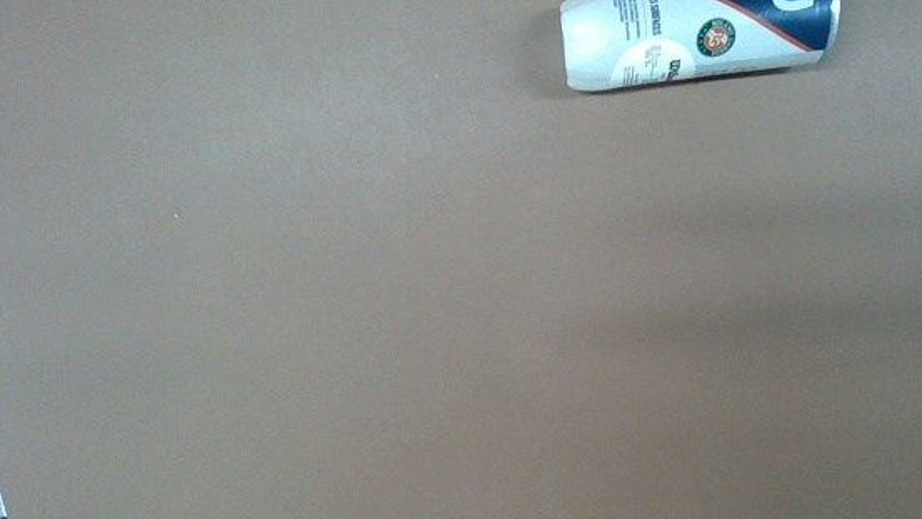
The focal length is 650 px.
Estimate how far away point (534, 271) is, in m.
0.620
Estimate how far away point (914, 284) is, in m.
0.610
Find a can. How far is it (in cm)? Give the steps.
Pixel: (769, 19)
Opposite edges: (564, 46), (839, 10)
Size in pixels = sqrt((839 - 564)^2 + (46 - 10)^2) = 277 px
Physical size ≈ 21.1 cm
Depth = focal length * physical size / size in pixels = 650 * 21.1 / 277 = 49.5 cm
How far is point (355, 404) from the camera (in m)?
0.659
